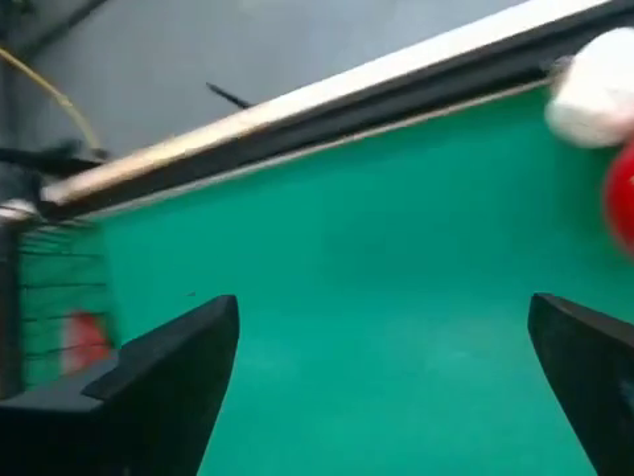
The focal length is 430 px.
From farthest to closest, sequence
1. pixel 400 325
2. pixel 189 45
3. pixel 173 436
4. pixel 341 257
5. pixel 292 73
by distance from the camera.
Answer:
1. pixel 189 45
2. pixel 292 73
3. pixel 341 257
4. pixel 400 325
5. pixel 173 436

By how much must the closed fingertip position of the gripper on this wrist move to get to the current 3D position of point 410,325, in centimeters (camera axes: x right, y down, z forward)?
(3.7, 3.4, 14.8)

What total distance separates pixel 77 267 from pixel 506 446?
1.510ft

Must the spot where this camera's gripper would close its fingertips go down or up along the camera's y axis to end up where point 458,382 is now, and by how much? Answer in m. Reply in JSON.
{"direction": "down", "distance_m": 0.063}

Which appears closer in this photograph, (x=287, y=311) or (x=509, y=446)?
(x=509, y=446)

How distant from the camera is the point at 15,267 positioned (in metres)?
0.568

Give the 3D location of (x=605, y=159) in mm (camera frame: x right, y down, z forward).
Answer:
(140, -38, 196)

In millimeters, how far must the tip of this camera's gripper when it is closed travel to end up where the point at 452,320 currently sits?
148

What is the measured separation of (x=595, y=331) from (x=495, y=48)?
0.182 meters

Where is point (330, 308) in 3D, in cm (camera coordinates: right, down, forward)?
(1.0, 4.8, 29.0)

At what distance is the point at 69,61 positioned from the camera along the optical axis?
2.348 metres

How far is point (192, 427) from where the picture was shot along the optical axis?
3.28 inches

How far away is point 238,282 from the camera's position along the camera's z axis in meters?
0.343

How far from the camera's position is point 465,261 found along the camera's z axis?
0.775ft

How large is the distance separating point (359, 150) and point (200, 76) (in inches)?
64.08

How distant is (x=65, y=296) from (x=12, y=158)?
242.4 cm

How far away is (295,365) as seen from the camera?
12.14 inches

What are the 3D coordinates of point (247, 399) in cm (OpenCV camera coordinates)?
(-5.3, 12.5, 33.6)

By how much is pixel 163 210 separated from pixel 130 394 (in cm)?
36.0

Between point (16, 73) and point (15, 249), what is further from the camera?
point (16, 73)

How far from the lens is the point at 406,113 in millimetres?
252

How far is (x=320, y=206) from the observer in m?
0.297

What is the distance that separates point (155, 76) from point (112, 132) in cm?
38.2

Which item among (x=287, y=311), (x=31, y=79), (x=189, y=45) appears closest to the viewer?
(x=287, y=311)

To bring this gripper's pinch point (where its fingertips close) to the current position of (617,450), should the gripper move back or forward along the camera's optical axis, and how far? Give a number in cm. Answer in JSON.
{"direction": "back", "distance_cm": 3.4}

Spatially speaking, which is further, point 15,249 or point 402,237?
point 15,249

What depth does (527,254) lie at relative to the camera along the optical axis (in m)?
0.217
